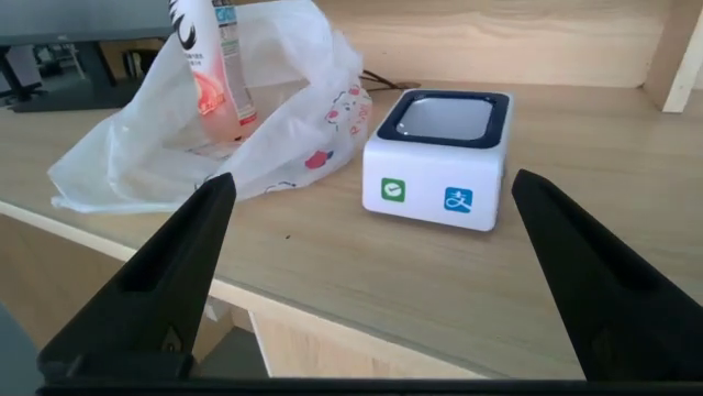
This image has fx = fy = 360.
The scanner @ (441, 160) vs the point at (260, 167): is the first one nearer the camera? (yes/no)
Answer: yes
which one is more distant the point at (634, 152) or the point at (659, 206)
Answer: The point at (634, 152) is farther.
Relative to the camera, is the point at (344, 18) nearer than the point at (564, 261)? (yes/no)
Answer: no
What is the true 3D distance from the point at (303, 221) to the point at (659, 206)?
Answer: Looks like 277mm.
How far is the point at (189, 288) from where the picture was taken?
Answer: I'd estimate 86mm.
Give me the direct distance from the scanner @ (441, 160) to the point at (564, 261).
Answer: The distance is about 164mm.
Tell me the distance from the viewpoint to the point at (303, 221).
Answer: That's 296mm.
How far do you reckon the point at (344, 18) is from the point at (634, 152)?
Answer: Best guess: 484mm.
